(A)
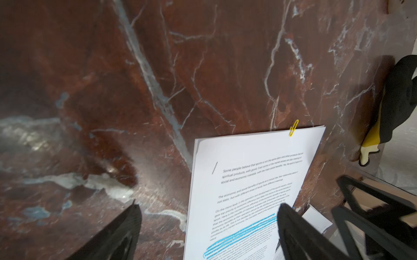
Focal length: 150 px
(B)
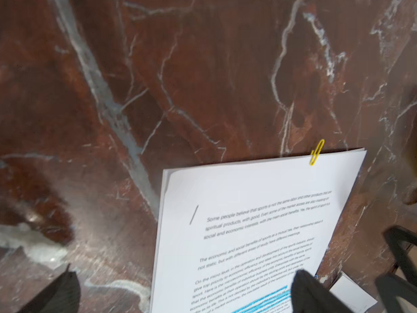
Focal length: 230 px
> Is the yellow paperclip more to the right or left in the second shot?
right
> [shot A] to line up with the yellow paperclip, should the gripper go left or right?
right
